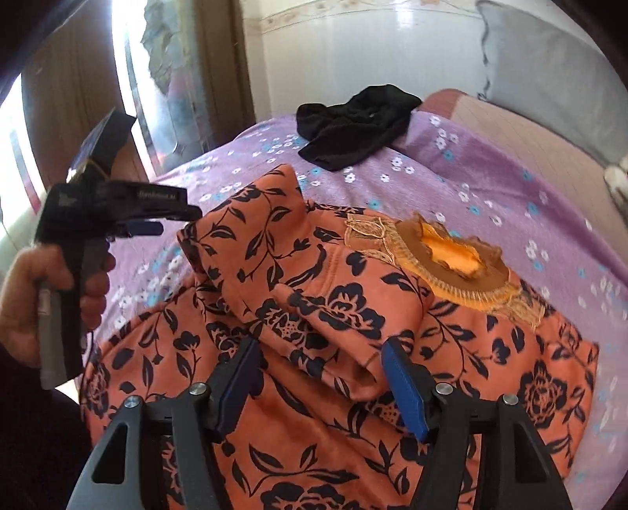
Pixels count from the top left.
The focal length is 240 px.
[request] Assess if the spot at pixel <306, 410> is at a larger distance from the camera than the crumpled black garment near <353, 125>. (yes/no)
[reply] no
